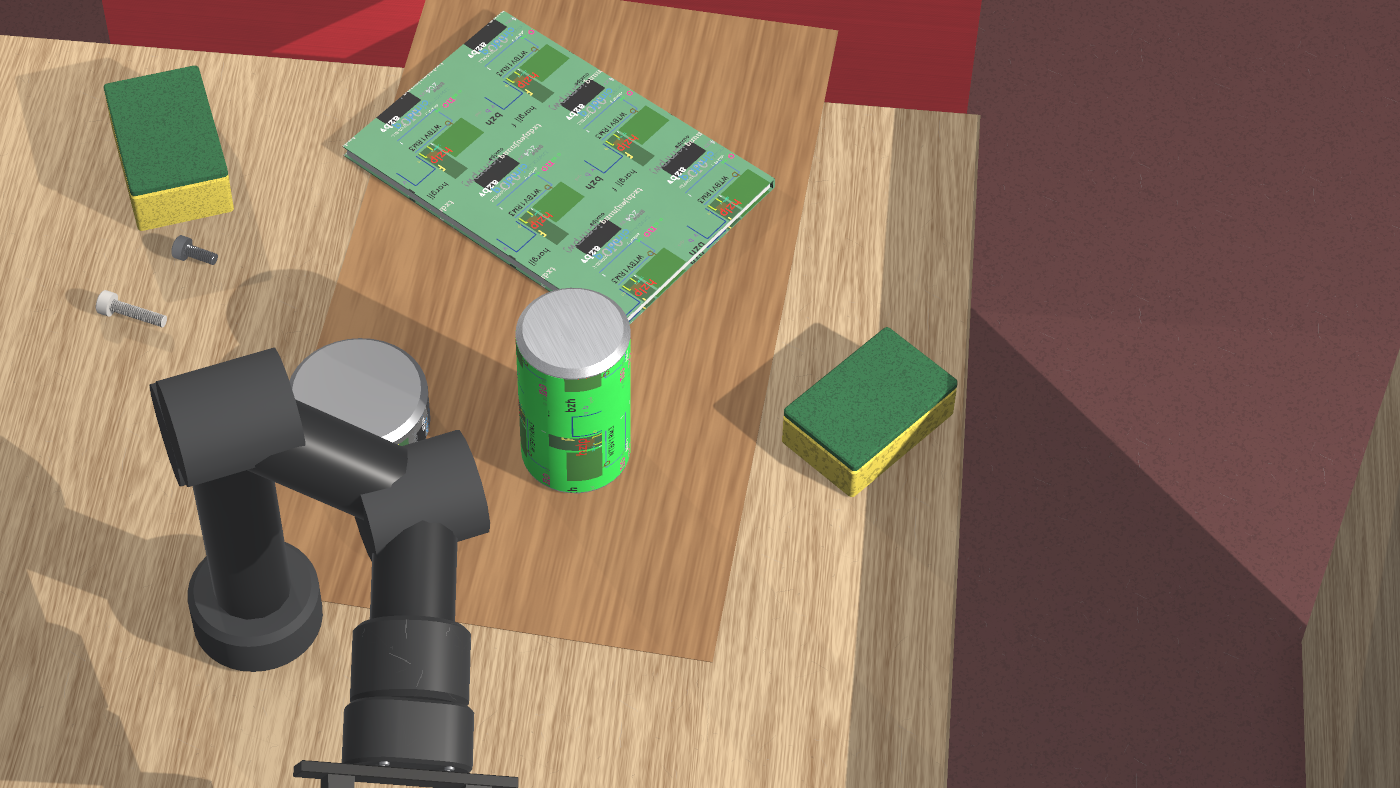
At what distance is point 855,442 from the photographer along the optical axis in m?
1.799

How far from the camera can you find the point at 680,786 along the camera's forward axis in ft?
5.567

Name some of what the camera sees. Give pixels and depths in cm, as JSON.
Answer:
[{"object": "bolt", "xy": [112, 305], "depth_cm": 188.1}, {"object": "book", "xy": [559, 167], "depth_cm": 195.5}]

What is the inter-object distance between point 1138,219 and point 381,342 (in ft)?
3.634

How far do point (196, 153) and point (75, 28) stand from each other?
3.349ft

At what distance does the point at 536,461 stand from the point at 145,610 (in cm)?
24.4

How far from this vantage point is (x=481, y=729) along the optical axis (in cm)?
171.7

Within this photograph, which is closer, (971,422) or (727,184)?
(727,184)

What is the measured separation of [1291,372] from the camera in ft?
8.729

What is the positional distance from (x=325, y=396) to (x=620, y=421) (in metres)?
0.181

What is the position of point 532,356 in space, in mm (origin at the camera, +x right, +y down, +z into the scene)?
(-95, -21, 1723)

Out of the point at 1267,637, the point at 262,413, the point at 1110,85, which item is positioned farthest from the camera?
the point at 1110,85

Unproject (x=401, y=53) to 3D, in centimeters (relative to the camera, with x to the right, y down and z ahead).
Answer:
(-24.6, -28.0, 249.4)

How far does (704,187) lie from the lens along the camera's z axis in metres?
1.947

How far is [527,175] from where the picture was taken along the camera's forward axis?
195.0 cm

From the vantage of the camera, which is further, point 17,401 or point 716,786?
point 17,401

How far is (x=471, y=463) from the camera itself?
1.568 meters

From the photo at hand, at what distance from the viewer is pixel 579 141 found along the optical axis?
6.459 ft
